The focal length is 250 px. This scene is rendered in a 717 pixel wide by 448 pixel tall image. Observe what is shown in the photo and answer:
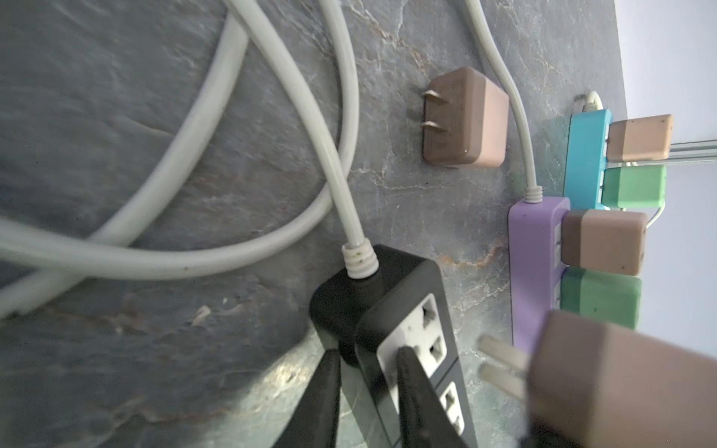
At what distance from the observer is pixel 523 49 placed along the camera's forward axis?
0.207m

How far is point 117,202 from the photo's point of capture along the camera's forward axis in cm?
6.7

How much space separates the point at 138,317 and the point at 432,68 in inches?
6.38

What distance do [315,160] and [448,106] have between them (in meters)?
0.072

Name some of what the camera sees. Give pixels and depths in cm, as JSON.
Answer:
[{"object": "pink-brown plug", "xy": [621, 387], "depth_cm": 5.2}, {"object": "loose brown plug", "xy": [465, 120], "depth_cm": 11.9}, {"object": "purple strip", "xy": [537, 267], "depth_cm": 20.6}]

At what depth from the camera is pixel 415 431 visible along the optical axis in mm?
62

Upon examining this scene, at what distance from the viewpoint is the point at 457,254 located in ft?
0.561

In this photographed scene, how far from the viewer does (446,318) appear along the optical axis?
11.4 centimetres

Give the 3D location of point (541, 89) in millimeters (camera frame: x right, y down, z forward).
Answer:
(167, -114, 236)

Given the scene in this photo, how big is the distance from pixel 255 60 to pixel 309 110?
26 mm

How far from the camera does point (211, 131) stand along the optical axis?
75 mm

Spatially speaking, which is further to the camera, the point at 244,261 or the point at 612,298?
the point at 612,298

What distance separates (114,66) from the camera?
6.5cm

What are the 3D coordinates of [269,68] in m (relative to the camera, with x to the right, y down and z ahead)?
(-0.033, -0.049, 0.088)

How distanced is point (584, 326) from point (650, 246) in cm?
83.4

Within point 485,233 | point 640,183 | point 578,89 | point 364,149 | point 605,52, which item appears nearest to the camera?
point 364,149

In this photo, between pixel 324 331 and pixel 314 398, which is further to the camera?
pixel 324 331

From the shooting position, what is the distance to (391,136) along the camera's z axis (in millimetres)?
125
